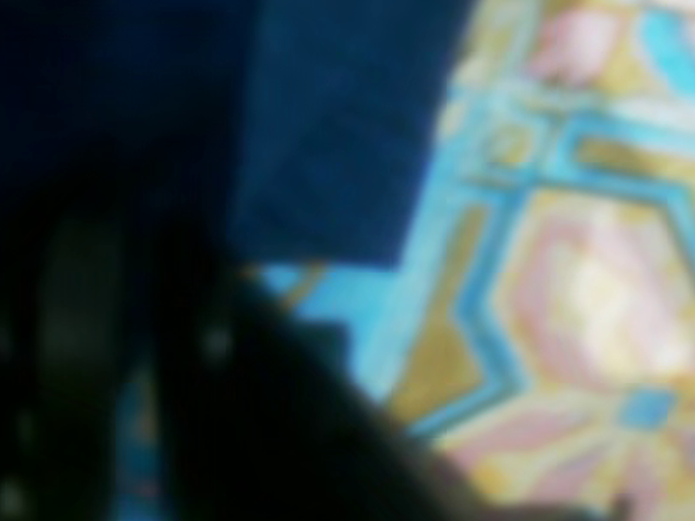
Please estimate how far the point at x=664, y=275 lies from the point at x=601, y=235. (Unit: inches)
0.5in
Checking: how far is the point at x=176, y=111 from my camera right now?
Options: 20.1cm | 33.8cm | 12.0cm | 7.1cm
12.0cm
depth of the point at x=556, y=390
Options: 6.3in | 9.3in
6.3in
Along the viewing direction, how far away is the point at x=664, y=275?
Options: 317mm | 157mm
157mm
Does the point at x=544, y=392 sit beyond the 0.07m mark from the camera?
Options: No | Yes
Yes
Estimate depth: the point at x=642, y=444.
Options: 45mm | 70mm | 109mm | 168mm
168mm
